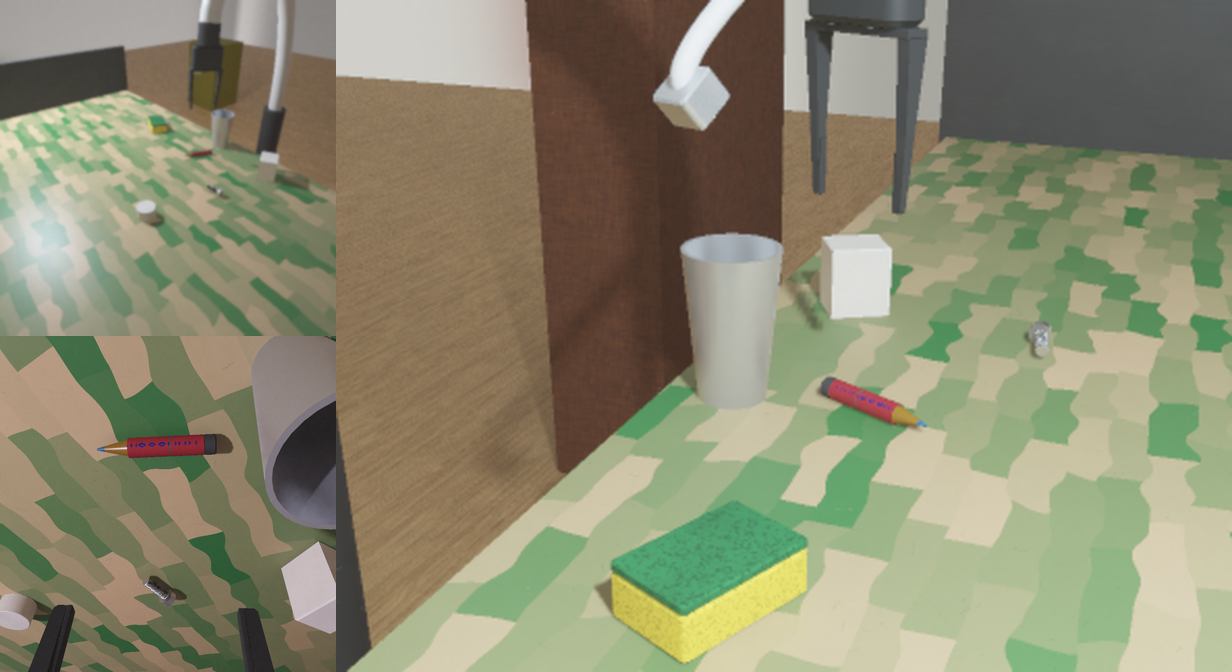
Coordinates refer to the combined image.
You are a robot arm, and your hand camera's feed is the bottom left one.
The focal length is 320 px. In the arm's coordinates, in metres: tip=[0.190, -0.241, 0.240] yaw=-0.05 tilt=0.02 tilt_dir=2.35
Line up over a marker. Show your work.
Marker: pixel (164, 446)
Spot straight below the gripper: (170, 425)
Gap right in the image ~ -0.003 m
Gap up in the image ~ -0.010 m
Image right, in the arm's axes = (cos(yaw), sin(yaw)) = (cos(-0.05), sin(-0.05)) = (0.999, -0.050)
Image up, in the arm's axes = (-sin(yaw), cos(yaw)) = (0.050, 0.999)
Move = gap right * image right + gap up * image up = -0.003 * (0.999, -0.050) + (-0.010) * (0.050, 0.999) = (-0.003, -0.010) m
Goal = tip + move = (0.190, -0.241) + (-0.003, -0.010) = (0.187, -0.251) m
Length of the move = sqrt((-0.003)**2 + (-0.010)**2) = 0.010 m
Already lined up (within 0.02 m)? 0.010 < 0.02, so yes
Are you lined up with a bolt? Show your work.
Bolt: pixel (163, 593)
Spot straight below the gripper: (170, 425)
Gap right in the image ~ -0.010 m
Gap up in the image ~ -0.208 m
Image right, in the arm's axes = (cos(yaw), sin(yaw)) = (cos(-0.05), sin(-0.05)) = (0.999, -0.050)
Image up, in the arm's axes = (-sin(yaw), cos(yaw)) = (0.050, 0.999)
Move = gap right * image right + gap up * image up = -0.010 * (0.999, -0.050) + (-0.208) * (0.050, 0.999) = (-0.020, -0.207) m
Goal = tip + move = (0.190, -0.241) + (-0.020, -0.207) = (0.170, -0.448) m
Length of the move = sqrt((-0.020)**2 + (-0.207)**2) = 0.208 m
Lined up (within 0.02 m)? 0.208 >= 0.02, so no
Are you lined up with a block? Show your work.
Block: pixel (313, 587)
Spot straight below the gripper: (170, 425)
Gap right in the image ~ 0.134 m
Gap up in the image ~ -0.143 m
Image right, in the arm's axes = (cos(yaw), sin(yaw)) = (cos(-0.05), sin(-0.05)) = (0.999, -0.050)
Image up, in the arm's axes = (-sin(yaw), cos(yaw)) = (0.050, 0.999)
Move = gap right * image right + gap up * image up = 0.134 * (0.999, -0.050) + (-0.143) * (0.050, 0.999) = (0.127, -0.150) m
Goal = tip + move = (0.190, -0.241) + (0.127, -0.150) = (0.317, -0.391) m
Length of the move = sqrt(0.127**2 + (-0.150)**2) = 0.197 m
Lined up (within 0.02 m)? 0.197 >= 0.02, so no
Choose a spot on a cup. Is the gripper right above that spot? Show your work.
Cup: pixel (280, 407)
Spot straight below the gripper: (170, 425)
Gap right in the image ~ 0.051 m
Gap up in the image ~ 0.058 m
Image right, in the arm's axes = (cos(yaw), sin(yaw)) = (cos(-0.05), sin(-0.05)) = (0.999, -0.050)
Image up, in the arm's axes = (-sin(yaw), cos(yaw)) = (0.050, 0.999)
Move = gap right * image right + gap up * image up = 0.051 * (0.999, -0.050) + 0.058 * (0.050, 0.999) = (0.054, 0.055) m
Goal = tip + move = (0.190, -0.241) + (0.054, 0.055) = (0.244, -0.186) m
Length of the move = sqrt(0.054**2 + 0.055**2) = 0.077 m
Lined up (within 0.02 m)? 0.077 >= 0.02, so no
